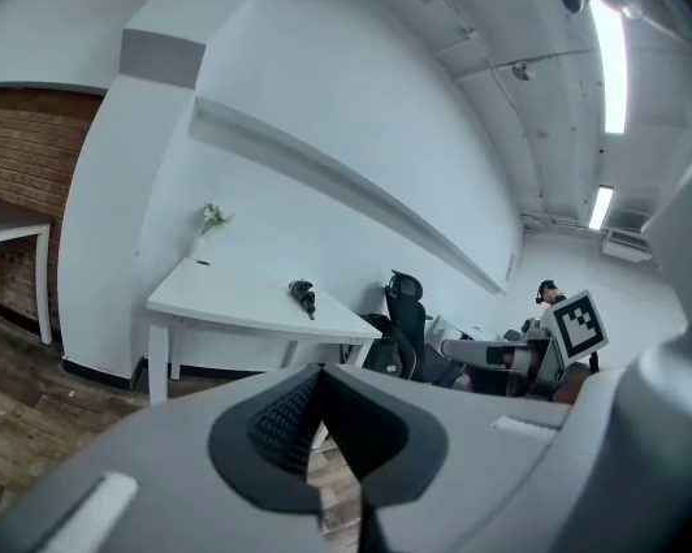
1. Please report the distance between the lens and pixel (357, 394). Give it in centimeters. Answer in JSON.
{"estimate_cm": 8.0}
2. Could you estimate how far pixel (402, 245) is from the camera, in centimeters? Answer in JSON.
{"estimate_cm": 157.1}
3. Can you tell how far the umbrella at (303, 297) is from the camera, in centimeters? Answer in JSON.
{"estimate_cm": 76.7}
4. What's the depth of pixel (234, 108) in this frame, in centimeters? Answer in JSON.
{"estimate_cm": 59.8}
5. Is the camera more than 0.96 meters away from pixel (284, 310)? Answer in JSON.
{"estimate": false}
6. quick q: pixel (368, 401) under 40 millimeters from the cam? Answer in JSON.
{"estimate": false}
